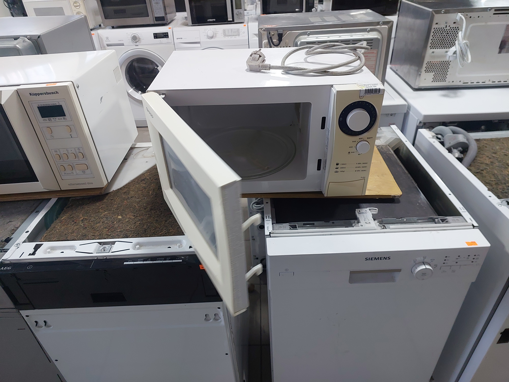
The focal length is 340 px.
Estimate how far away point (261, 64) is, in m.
0.739
